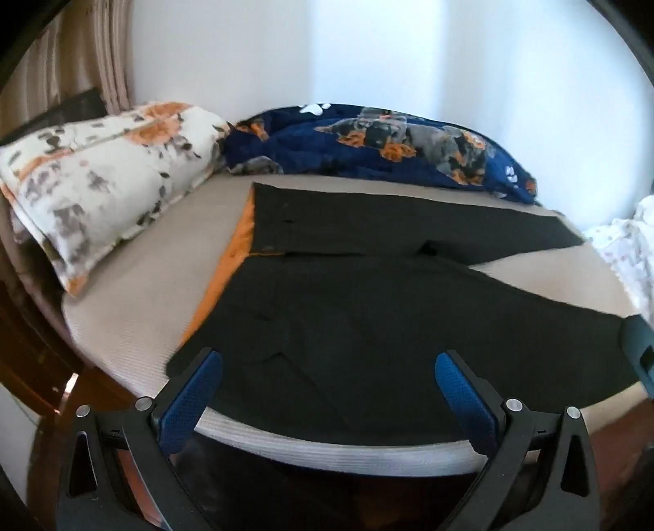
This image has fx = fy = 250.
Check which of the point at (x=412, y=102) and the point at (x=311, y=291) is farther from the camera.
the point at (x=412, y=102)
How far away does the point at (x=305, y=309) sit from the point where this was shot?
271 mm
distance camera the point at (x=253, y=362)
214 mm
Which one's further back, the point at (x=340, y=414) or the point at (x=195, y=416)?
the point at (x=340, y=414)
